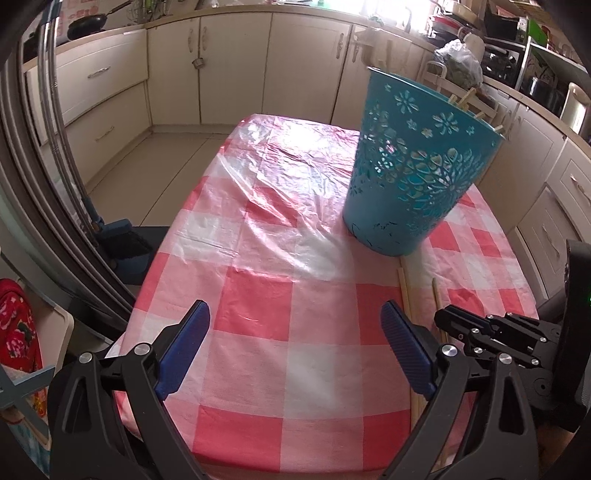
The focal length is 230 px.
If you stretched a string from the point at [235, 86] straight to the point at [104, 263], how long would it be?
105.4 cm
If you stretched a string from the point at [366, 231] straight to the point at [145, 92], how long would it be?
145.8 cm
If you stretched a string from the point at [277, 179] straight to the point at [171, 122], how long would it be?
129.4 cm
Compared with the point at [104, 263], is the point at [366, 231] farther from the camera? Return a boolean.
false
Camera distance of the point at [145, 92]?
91.2 cm
depth from camera for the point at [373, 345]
15.5 cm
